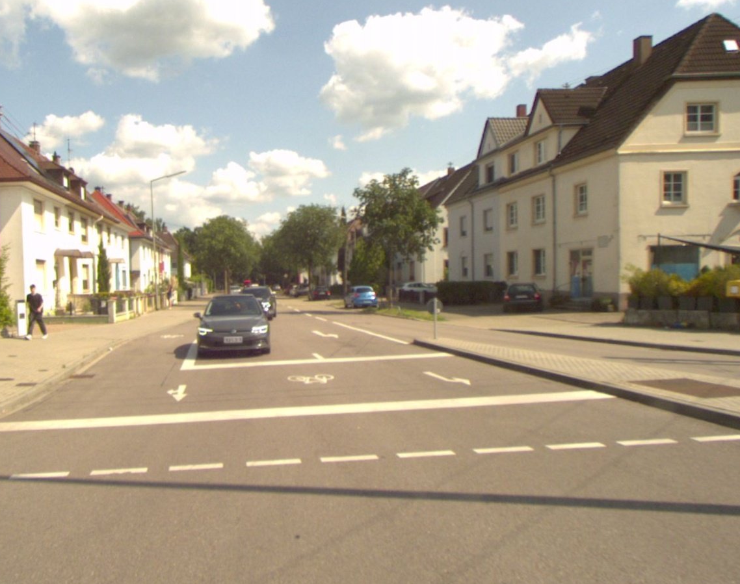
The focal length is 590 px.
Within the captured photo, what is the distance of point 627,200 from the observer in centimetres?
2889

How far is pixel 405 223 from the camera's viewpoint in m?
32.2

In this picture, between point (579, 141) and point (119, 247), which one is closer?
point (579, 141)

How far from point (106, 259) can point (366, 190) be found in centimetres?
1671

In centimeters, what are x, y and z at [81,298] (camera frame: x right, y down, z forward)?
(-1563, 33, 2934)

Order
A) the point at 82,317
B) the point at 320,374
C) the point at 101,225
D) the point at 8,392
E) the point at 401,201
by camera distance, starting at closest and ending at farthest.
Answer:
1. the point at 8,392
2. the point at 320,374
3. the point at 82,317
4. the point at 401,201
5. the point at 101,225

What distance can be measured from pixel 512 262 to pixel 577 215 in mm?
7855

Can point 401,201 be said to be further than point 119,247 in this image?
No

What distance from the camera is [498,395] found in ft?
29.9

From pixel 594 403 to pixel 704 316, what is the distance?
518 inches

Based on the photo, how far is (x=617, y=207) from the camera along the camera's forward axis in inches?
1148

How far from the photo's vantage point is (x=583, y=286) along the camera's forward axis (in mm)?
31824

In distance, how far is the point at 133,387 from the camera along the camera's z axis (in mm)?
10414

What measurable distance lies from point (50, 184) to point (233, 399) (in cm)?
2478

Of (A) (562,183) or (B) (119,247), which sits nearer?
(A) (562,183)

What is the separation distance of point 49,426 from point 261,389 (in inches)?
144

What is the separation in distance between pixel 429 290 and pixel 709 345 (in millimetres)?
26235

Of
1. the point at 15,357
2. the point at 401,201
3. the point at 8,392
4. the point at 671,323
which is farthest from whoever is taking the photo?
the point at 401,201

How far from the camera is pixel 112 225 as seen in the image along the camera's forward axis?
133ft

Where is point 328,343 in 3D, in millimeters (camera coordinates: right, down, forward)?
(-1352, 1471, 16698)

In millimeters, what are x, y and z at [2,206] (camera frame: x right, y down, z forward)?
(-15802, -3715, 22743)

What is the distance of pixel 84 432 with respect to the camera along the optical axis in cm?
696

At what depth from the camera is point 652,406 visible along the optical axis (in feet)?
25.8
